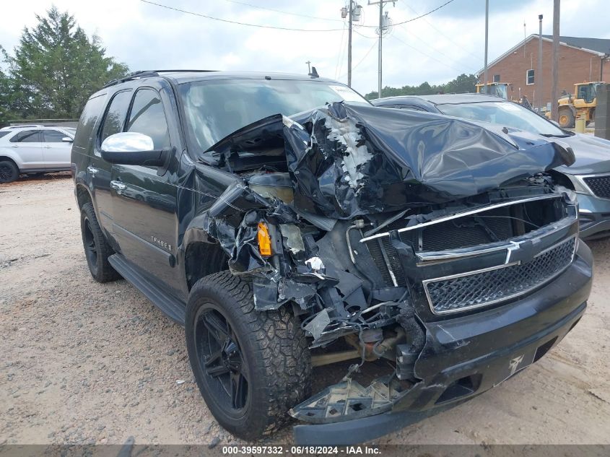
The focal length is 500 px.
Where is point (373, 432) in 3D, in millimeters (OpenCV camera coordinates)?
(287, 853, 2076)

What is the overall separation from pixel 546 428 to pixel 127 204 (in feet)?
10.4

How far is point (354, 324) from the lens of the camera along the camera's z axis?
2070mm

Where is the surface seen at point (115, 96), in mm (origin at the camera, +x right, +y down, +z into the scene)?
(-1761, -1225, 4594)

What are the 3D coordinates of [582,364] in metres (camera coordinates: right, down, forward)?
(1.79, 0.88, 3.20)

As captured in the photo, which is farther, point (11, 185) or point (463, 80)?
point (463, 80)

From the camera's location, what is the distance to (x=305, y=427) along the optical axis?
6.97 feet

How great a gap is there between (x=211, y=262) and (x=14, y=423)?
154cm

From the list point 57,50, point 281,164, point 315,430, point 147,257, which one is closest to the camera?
point 315,430

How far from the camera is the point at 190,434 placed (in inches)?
108

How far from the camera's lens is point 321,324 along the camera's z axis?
2080 millimetres

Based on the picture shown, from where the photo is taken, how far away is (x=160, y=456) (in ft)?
8.54

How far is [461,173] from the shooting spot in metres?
2.29

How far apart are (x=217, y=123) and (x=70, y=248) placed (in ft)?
16.0

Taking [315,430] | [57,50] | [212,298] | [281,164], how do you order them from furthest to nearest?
[57,50] > [281,164] > [212,298] > [315,430]

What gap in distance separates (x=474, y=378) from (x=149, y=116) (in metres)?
2.90

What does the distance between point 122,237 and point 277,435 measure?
233 cm

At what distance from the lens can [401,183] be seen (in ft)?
7.47

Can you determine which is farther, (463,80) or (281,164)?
(463,80)

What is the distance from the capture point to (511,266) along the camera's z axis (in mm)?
2211

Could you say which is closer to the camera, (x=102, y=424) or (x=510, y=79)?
(x=102, y=424)

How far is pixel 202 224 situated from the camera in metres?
2.69

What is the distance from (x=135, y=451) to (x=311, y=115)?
6.63 feet
